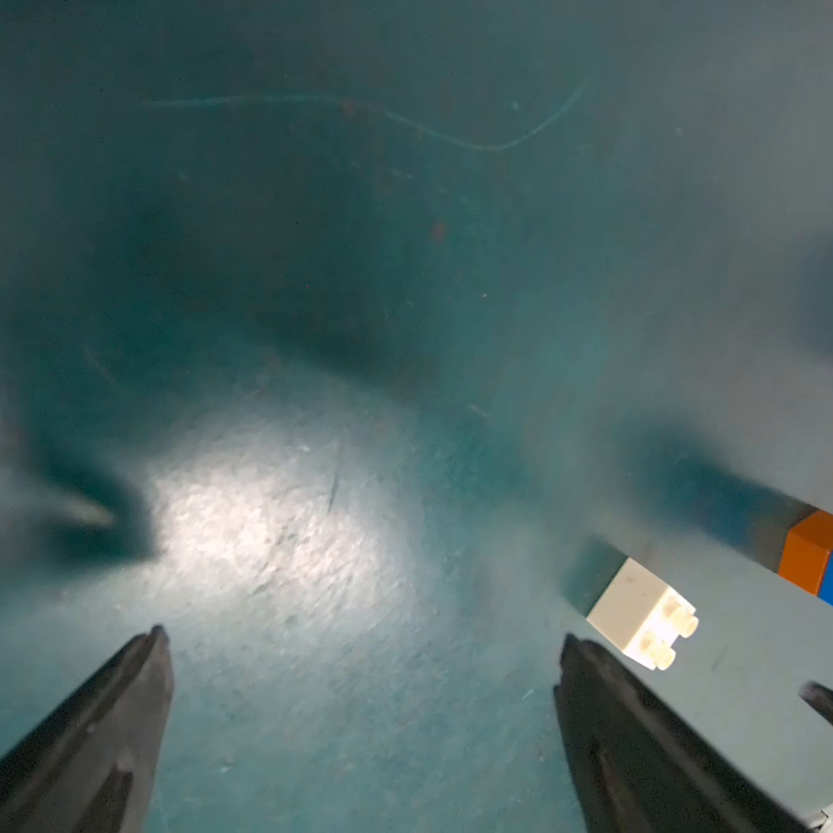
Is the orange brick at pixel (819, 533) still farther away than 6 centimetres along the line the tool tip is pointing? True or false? true
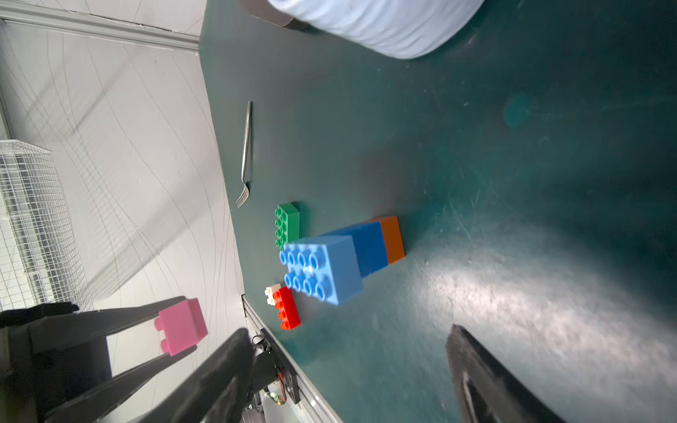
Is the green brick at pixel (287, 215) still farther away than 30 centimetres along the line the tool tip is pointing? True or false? false
